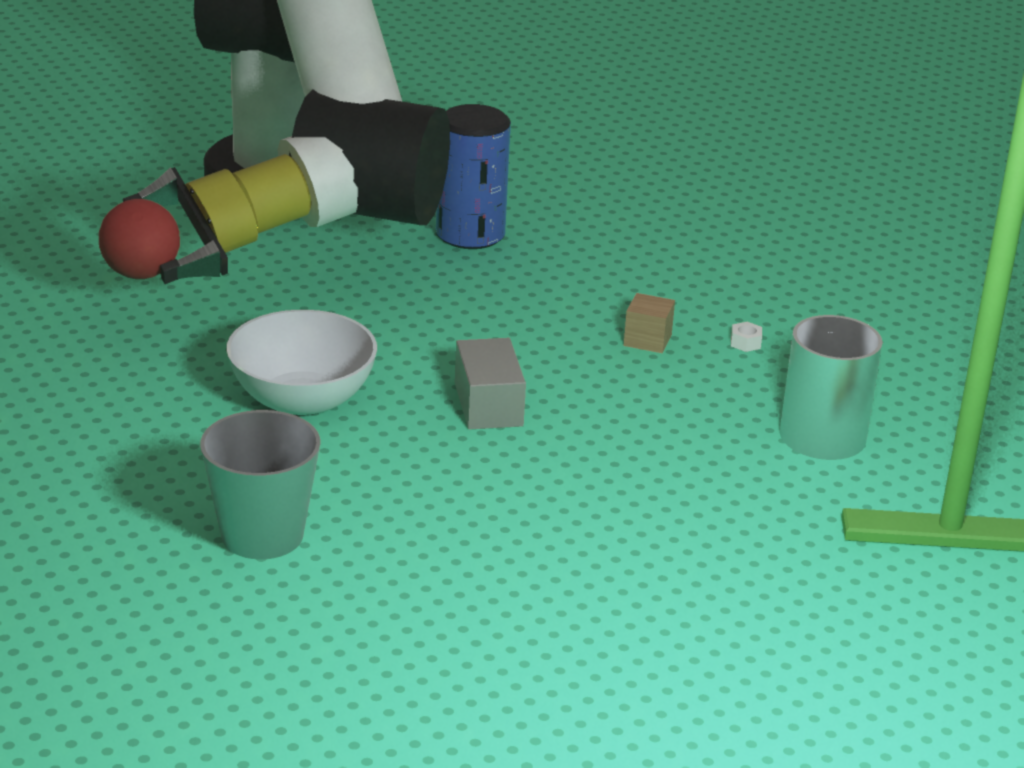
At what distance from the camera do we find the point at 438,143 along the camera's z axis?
70.30 inches

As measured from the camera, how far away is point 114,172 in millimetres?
2027

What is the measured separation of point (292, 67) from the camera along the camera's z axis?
1912 millimetres

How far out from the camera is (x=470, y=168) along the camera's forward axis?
1875 millimetres

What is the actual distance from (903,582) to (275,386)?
0.51 m

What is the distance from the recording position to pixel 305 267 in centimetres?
187.8

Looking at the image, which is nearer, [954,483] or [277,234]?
[954,483]

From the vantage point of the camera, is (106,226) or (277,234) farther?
(277,234)

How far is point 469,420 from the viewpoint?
65.04 inches

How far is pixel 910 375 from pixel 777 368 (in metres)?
0.11

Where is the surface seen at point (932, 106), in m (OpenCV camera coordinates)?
(0.462, -0.305, 2.259)

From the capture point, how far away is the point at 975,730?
1.37 m

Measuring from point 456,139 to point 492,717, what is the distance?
67.2 cm

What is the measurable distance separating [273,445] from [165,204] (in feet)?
1.08

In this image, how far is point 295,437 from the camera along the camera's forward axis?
1513mm

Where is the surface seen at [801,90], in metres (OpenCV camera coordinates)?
(0.321, -0.326, 2.281)

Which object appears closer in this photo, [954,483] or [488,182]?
[954,483]

